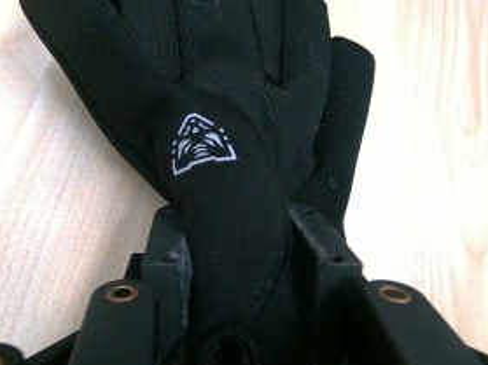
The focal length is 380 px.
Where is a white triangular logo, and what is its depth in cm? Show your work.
Location: (203, 145)
Edge pixels: (172, 147), (226, 133)
Span in the image = sqrt((226 - 172)**2 + (147 - 133)**2) = 56 px
Real span ~ 1.3 cm
Depth = focal length * real span / span in the image = 380 * 1.3 / 56 = 8.8 cm
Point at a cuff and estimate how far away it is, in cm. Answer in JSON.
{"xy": [237, 227], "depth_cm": 8.4}
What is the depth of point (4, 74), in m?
0.125
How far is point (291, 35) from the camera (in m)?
0.119
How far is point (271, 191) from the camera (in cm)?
8.9
